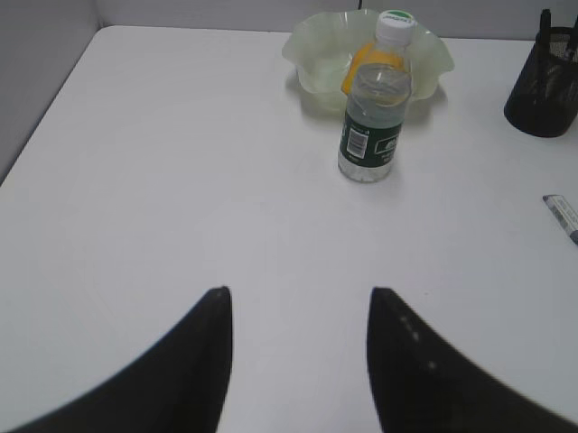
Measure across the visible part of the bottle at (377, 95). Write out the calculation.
Physical size ≈ 5.3 cm
Edge pixels: (350, 91), (408, 100)
Apparent size = √((408 − 350)² + (100 − 91)²) = 59 px
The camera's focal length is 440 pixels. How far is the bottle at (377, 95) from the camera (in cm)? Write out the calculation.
Depth = focal length × physical size / apparent size = 440 × 5.3 / 59 = 39.5 cm
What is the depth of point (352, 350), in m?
0.355
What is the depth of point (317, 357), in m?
0.350
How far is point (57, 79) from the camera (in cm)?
56.9
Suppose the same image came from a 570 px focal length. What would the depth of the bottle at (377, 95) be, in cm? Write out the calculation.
Depth = focal length × physical size / apparent size = 570 × 5.3 / 59 = 51.2 cm
